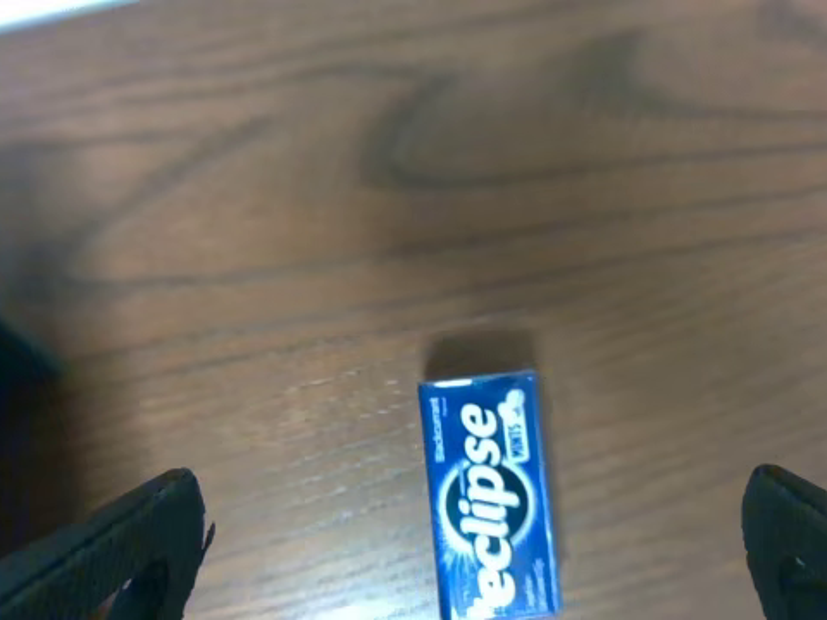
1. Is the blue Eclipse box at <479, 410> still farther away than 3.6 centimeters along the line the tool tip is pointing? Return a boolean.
True
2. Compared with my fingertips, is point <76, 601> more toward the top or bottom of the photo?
Bottom
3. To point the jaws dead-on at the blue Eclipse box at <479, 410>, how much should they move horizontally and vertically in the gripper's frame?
0.4 centimeters right, then 3.4 centimeters down
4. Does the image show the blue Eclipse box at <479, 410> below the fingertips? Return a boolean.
False
